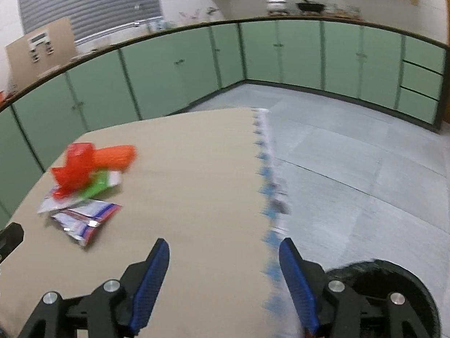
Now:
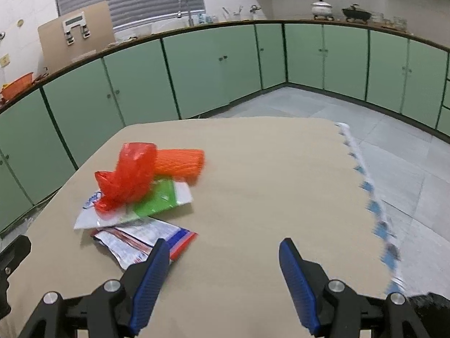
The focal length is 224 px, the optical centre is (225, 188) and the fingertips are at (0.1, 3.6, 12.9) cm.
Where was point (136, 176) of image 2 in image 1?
[80, 168]
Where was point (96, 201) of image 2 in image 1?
[54, 192]
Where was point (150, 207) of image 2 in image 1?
[91, 191]
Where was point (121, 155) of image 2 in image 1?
[68, 153]
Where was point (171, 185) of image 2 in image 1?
[106, 173]
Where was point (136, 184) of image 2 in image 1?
[80, 174]
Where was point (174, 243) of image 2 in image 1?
[104, 213]
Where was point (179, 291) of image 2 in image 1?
[105, 247]
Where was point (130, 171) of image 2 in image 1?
[75, 165]
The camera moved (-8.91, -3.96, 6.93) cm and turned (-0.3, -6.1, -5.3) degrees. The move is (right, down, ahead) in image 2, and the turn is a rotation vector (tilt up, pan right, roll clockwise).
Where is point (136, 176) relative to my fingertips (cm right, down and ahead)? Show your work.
In image 1: (80, 168)
Lens distortion: too large to triangulate
Depth by eye ≈ 25.3 cm
Right of the camera ≈ -10.6 cm
Down from the camera ≈ -1.4 cm
From the fingertips = (right, down, depth) - fingertips = (-10.6, -1.4, 25.3) - (0.1, 3.6, 12.9) = (-10.7, -5.0, 12.4) cm
Is that point where the fingertips would close? no
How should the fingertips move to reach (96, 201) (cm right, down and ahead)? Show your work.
In image 1: (54, 192)
Lens distortion: too large to triangulate
Depth by eye ≈ 27.3 cm
Right of the camera ≈ -17.8 cm
Down from the camera ≈ 1.8 cm
From the fingertips = (right, down, depth) - fingertips = (-17.8, 1.8, 27.3) - (0.1, 3.6, 12.9) = (-17.9, -1.8, 14.4) cm
Is that point where the fingertips would close? no
